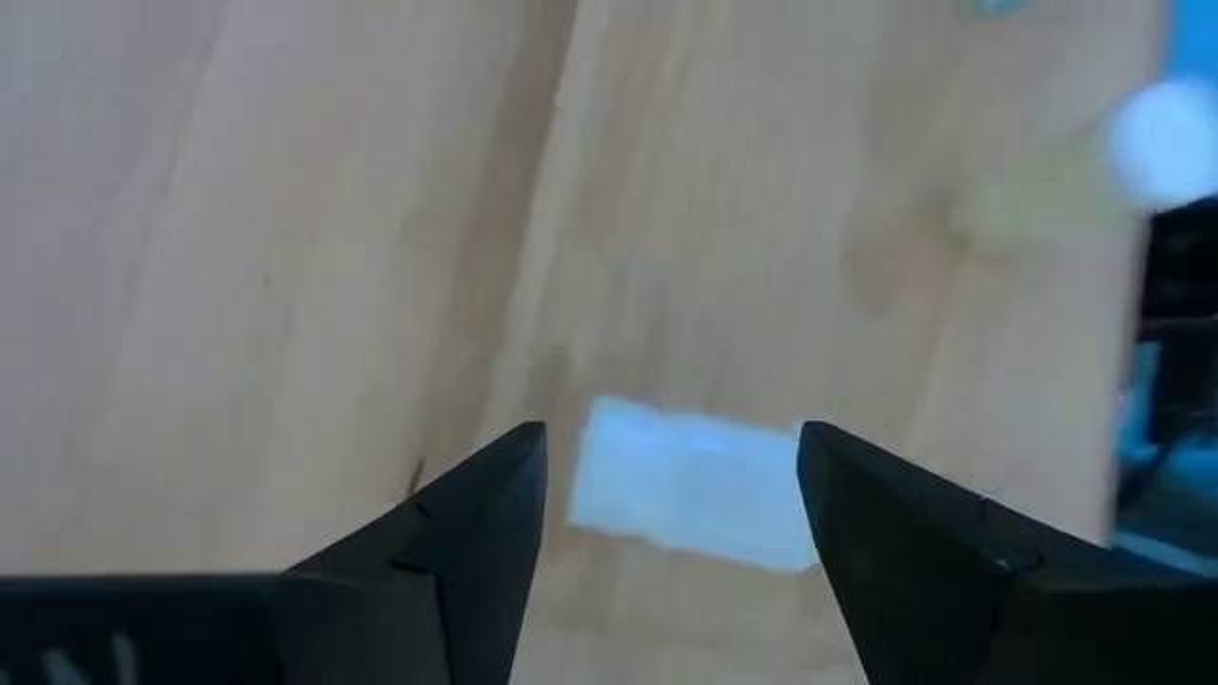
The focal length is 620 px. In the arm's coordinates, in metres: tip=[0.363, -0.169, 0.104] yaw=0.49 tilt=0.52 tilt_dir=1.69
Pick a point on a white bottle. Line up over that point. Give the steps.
White bottle: at (1165, 145)
Going straight down, the gripper lands at: (626, 449)
Error right in the image ~ 0.110 m
Error up in the image ~ 0.065 m
Image right, in the arm's axes = (cos(yaw), sin(yaw)) = (cos(0.49), sin(0.49)) = (0.882, 0.471)
Image up, in the arm's axes = (-sin(yaw), cos(yaw)) = (-0.471, 0.882)
Move = error right * image right + error up * image up = 0.110 * (0.882, 0.471) + 0.065 * (-0.471, 0.882) = (0.066, 0.109) m
Goal = tip + move = (0.363, -0.169) + (0.066, 0.109) = (0.429, -0.060) m
Length of the move = sqrt(0.066**2 + 0.109**2) = 0.127 m
Lined up before moving (within 0.02 m)? 0.127 >= 0.02, so no
